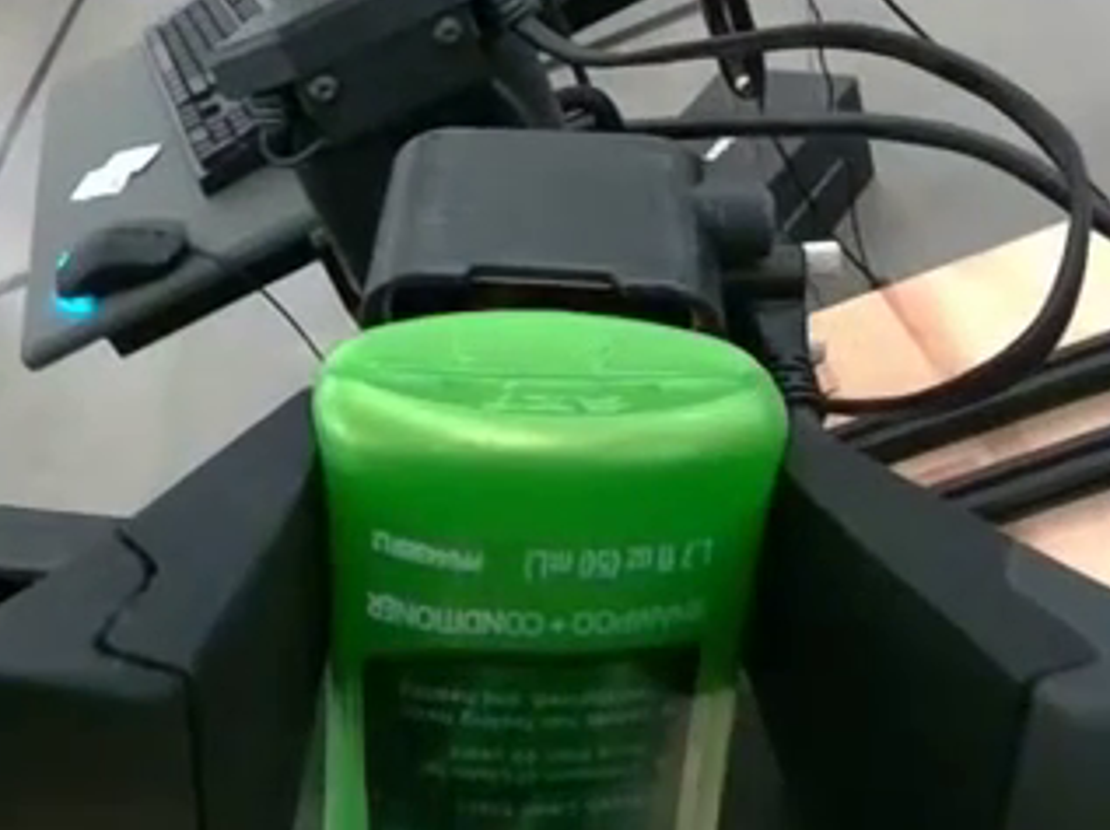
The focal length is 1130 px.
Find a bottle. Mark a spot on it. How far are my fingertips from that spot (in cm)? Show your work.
Where the fingertips would meet: at (529, 440), depth ≈ 10.9 cm
Bottle: at (547, 439), depth ≈ 8.0 cm
Ahead = object depth - fingertip depth = 8.0 - 10.9 = -2.9 cm
Right of the fingertips ≈ -0.1 cm
Down from the fingertips ≈ -0.5 cm
Total distance = √(ahead² + right² + down²) = √((-2.9)² + (-0.1)² + (-0.5)²) = 2.9 cm
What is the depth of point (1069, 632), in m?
0.062
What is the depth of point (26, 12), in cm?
492.4
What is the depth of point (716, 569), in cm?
8.4
